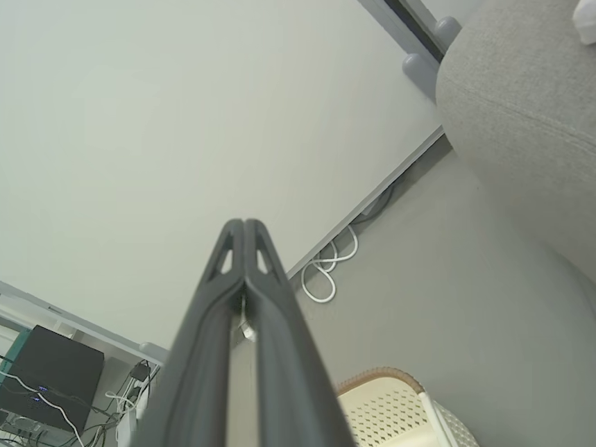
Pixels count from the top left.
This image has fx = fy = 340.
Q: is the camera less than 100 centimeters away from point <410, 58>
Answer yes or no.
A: Yes.
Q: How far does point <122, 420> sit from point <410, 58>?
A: 158.2 centimeters.
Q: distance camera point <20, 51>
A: 50.7 centimeters.
